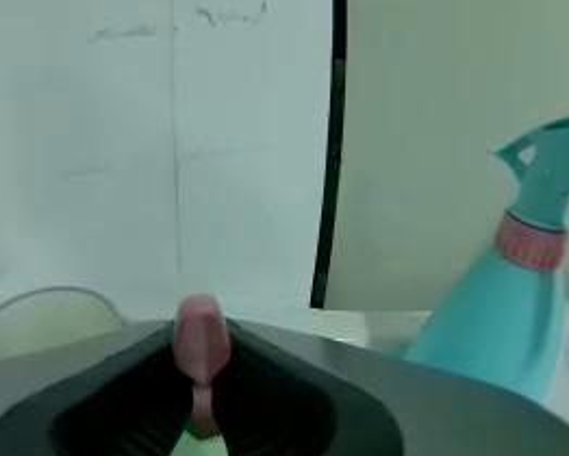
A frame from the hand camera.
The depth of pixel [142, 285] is 10 in.
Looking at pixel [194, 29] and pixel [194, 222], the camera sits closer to pixel [194, 29].
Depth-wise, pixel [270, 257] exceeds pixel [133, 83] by 2 in.
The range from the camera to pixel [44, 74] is 7 in.
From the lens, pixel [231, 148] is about 8 in away.
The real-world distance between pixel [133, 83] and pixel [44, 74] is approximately 3 in.
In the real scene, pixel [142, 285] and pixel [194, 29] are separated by 8 in, point to point.
